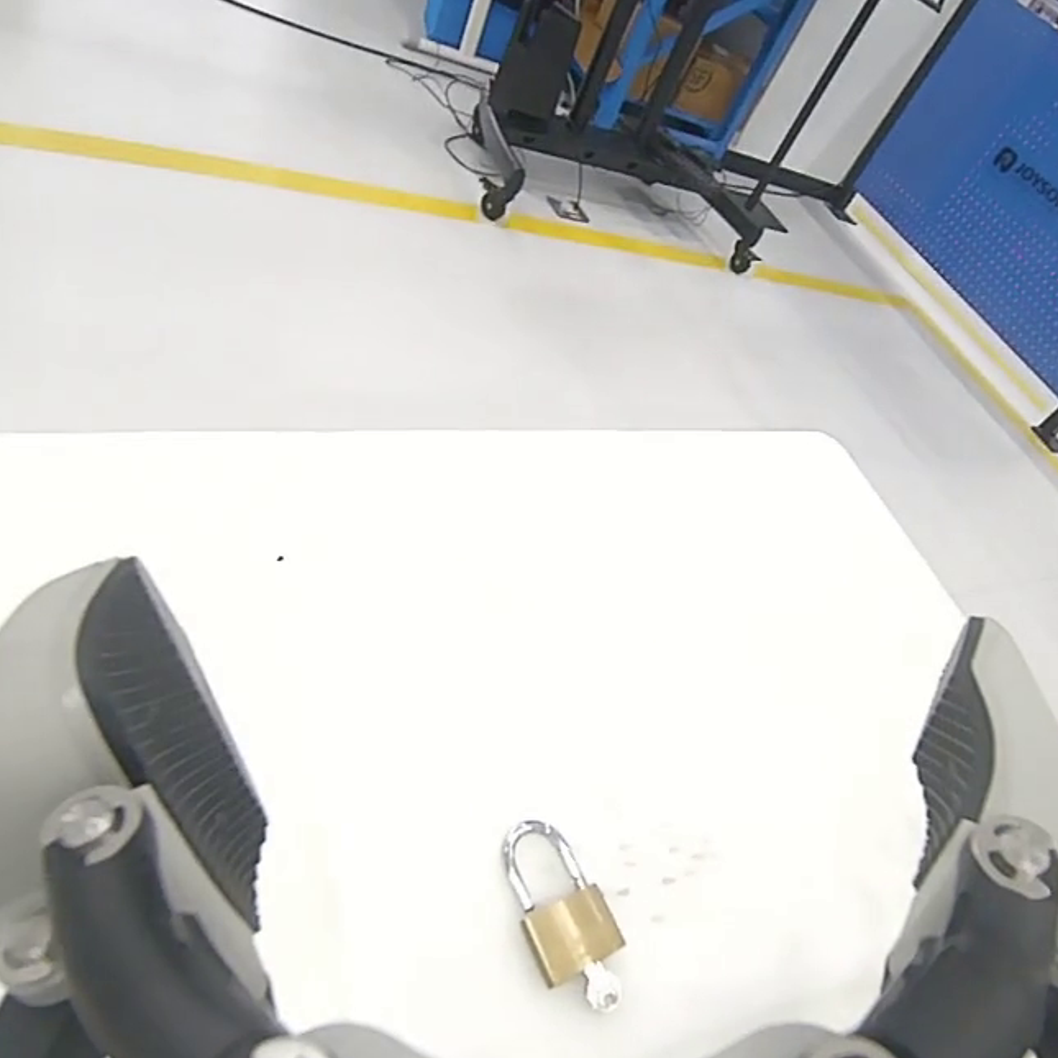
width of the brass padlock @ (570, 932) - 0.043 m
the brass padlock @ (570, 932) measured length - 0.097 m
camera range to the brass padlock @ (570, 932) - 0.374 m
